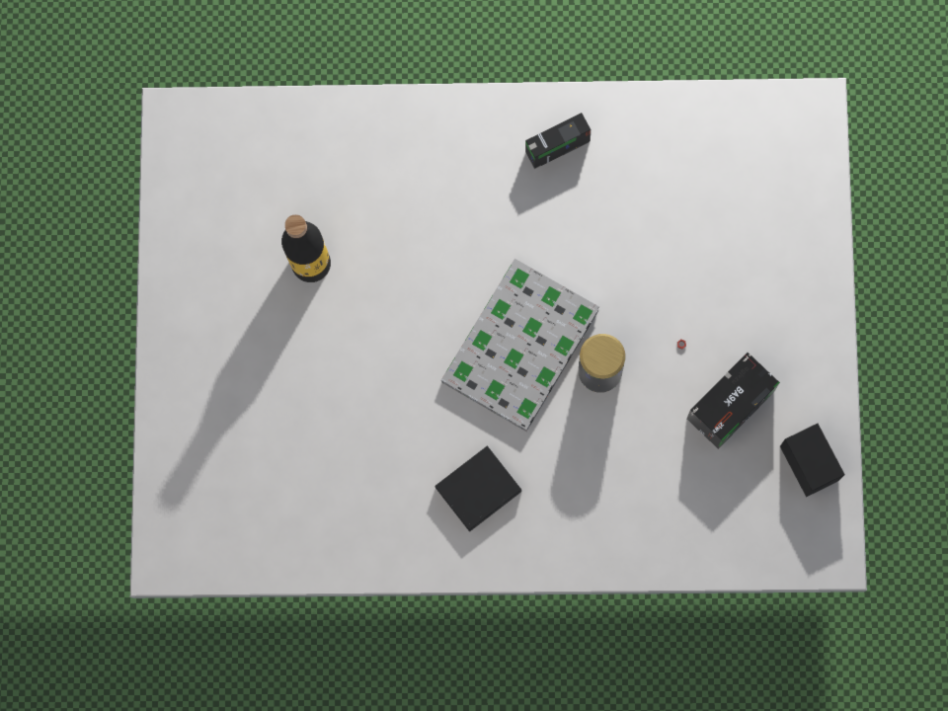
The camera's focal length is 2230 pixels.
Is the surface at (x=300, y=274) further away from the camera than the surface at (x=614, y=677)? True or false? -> False.
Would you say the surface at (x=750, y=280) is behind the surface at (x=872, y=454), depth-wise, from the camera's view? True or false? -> False.
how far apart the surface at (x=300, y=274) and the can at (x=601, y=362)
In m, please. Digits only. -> 0.47
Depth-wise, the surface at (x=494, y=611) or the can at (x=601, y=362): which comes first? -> can at (x=601, y=362)
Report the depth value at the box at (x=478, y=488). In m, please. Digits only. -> 3.27
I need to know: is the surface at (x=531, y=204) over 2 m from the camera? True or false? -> True.
